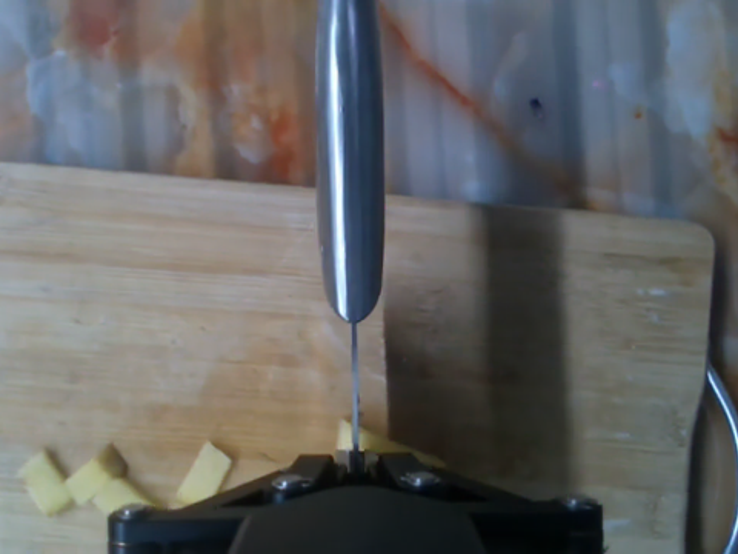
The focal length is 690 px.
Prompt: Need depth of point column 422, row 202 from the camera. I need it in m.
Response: around 0.301 m

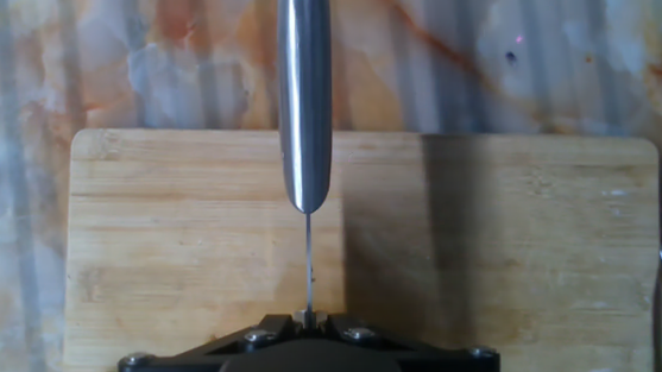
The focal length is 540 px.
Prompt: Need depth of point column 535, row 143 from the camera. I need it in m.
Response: around 0.307 m

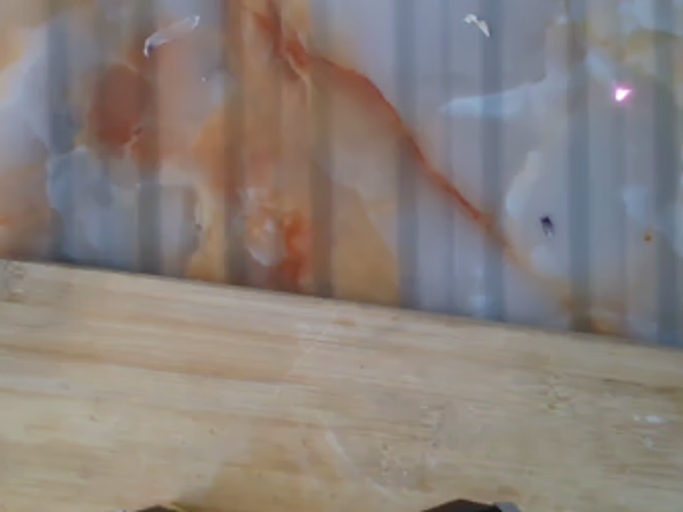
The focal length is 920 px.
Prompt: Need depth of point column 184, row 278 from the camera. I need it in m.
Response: around 0.423 m

